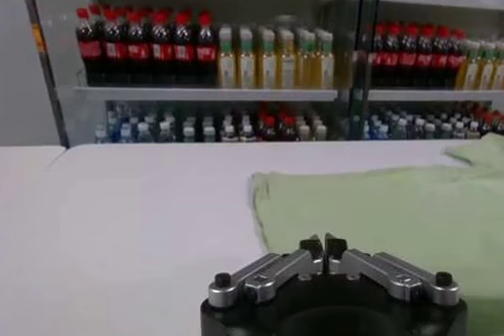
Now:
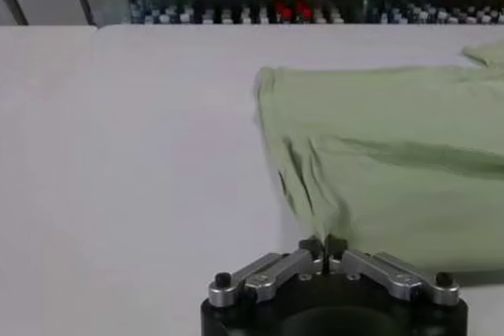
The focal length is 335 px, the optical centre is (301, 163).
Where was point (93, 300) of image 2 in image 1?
out of view
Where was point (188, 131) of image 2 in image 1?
[179, 302]
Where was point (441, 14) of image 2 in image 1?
[419, 121]
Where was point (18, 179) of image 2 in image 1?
out of view
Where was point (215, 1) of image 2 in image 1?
[195, 108]
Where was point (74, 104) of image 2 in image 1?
[11, 262]
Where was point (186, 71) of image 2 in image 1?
[174, 203]
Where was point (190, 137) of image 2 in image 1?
[182, 313]
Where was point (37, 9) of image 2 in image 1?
[6, 115]
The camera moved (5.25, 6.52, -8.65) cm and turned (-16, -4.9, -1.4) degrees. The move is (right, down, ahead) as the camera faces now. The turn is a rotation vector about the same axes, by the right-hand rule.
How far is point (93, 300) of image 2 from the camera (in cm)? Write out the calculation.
Same point in image 1: out of view, so can't triangulate
Estimated depth: about 22.8 cm
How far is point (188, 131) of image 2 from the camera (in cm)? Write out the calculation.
Same point in image 1: (179, 302)
Lens distortion: small
With the camera's turn undone = (179, 302) rotated by (16, 4.9, 1.4) degrees = (216, 197)
Disparity in y = 197 - 131 = 66 px
Pixels from centre = 197 - 163 = 34 px
Depth = (focal length * move down - pixels from centre * move ahead) / disparity = (335 * 6.52 - 34 * (-8.65)) / 66 = (2184.2 - (-294.1)) / 66 = 2478.3 / 66 = 37.6 cm
